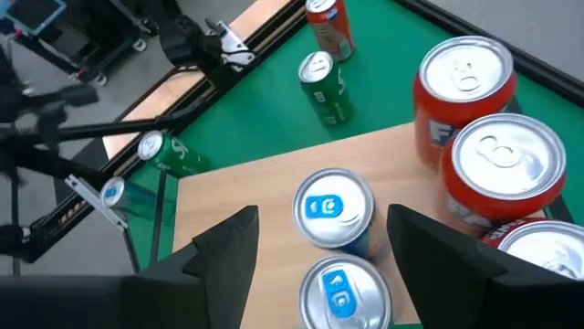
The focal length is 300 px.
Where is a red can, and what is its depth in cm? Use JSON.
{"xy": [327, 17], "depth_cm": 47.8}
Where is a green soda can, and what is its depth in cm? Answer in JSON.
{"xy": [162, 151], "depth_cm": 49.8}
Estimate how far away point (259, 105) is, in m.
0.609
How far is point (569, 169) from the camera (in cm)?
37.9
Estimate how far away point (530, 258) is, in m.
0.153
